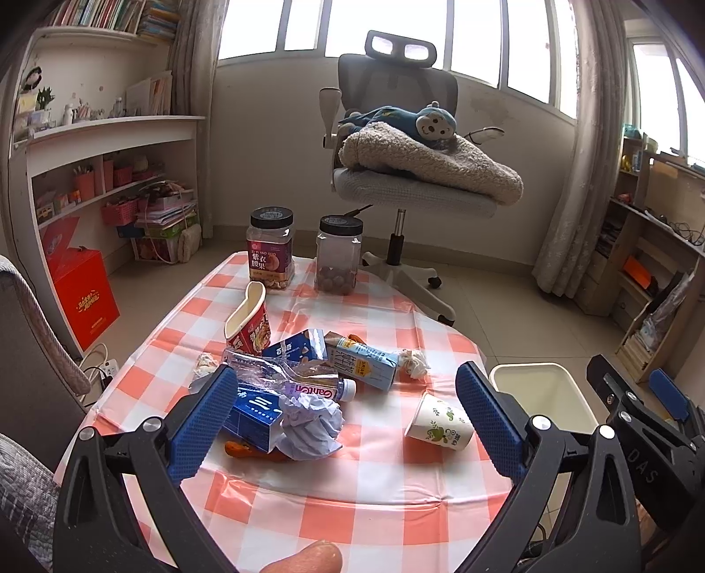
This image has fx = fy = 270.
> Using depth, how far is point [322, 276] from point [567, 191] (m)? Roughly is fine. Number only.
1.41
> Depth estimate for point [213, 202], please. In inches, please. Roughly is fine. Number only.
54
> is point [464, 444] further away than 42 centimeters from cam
nope
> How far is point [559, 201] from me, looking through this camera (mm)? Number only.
1101
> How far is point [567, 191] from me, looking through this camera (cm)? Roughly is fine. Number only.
102
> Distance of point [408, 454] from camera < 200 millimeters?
nope
